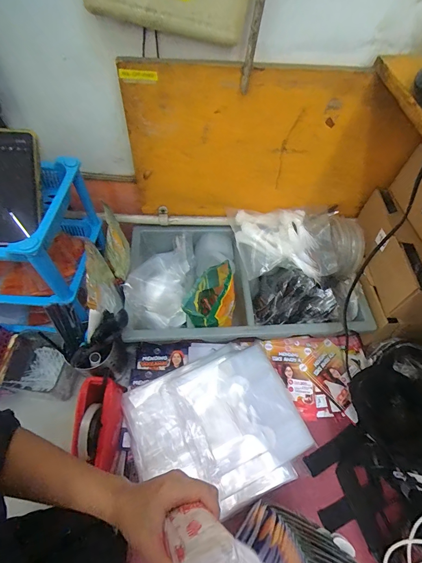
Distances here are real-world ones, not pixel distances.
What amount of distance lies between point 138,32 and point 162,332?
526mm

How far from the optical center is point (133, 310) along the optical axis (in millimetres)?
587

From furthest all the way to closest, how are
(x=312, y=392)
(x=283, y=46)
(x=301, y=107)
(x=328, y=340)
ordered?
(x=328, y=340), (x=312, y=392), (x=301, y=107), (x=283, y=46)

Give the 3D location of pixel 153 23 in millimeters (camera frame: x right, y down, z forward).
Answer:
(-89, -397, 464)

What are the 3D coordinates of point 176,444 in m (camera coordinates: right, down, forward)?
(-0.061, 0.292, 0.539)

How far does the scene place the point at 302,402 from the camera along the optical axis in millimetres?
591

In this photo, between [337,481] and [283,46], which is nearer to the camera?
[283,46]

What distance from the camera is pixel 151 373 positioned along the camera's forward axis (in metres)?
0.62

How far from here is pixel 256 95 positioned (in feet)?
1.62

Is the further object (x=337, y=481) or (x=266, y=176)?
(x=266, y=176)

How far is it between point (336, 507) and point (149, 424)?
0.36 metres

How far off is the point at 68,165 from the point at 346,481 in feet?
2.37

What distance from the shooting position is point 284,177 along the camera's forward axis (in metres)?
0.63

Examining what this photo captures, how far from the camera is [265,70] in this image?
46.6 centimetres

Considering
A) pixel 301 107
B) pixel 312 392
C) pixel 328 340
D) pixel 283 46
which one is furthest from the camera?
pixel 328 340

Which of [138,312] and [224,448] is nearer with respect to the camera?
[224,448]

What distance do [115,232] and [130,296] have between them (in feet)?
0.42

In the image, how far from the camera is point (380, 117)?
536 millimetres

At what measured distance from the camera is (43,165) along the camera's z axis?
19.69 inches

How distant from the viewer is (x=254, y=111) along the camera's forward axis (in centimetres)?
52.1

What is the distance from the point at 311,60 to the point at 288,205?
0.28 m

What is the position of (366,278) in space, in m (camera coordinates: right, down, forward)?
(0.331, -0.006, 0.639)

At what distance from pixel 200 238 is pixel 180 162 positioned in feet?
0.60
